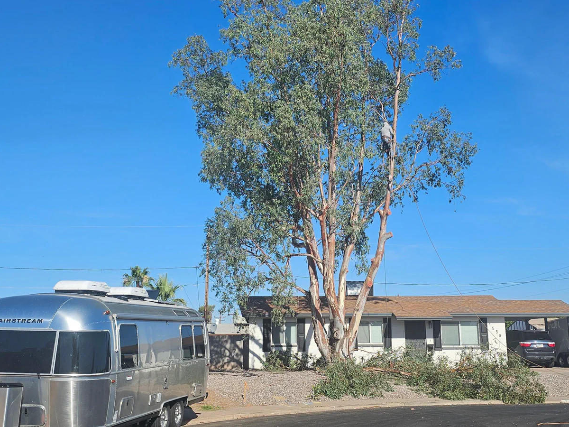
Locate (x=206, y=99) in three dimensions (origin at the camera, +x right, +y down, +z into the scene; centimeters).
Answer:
(-347, -512, 2555)

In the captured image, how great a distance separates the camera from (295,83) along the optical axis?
2315 centimetres

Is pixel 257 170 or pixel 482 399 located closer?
pixel 482 399

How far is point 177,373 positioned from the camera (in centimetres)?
1277

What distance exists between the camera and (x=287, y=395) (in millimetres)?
18569

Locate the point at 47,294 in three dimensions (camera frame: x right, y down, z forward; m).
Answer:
(-4.23, 1.44, 10.23)

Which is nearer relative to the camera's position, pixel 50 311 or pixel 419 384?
pixel 50 311

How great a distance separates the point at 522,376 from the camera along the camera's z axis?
18628 mm

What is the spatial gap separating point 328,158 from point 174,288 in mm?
18891

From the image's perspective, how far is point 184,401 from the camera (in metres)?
13.4

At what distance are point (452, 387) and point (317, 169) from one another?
9.59 metres

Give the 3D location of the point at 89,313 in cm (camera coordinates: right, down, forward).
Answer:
(-339, 174, 996)

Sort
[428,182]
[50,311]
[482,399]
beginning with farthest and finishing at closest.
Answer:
[428,182]
[482,399]
[50,311]

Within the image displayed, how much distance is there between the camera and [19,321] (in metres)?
9.83

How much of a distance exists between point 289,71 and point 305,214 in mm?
5907

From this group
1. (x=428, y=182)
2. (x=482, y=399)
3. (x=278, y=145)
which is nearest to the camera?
(x=482, y=399)

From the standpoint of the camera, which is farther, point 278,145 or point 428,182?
point 428,182

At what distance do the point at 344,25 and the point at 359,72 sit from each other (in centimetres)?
198

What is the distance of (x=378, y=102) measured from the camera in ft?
87.2

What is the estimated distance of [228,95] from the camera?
79.1 ft

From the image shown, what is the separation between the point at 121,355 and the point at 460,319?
22056 millimetres

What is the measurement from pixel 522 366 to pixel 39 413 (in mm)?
16227

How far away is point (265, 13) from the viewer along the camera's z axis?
23956 millimetres
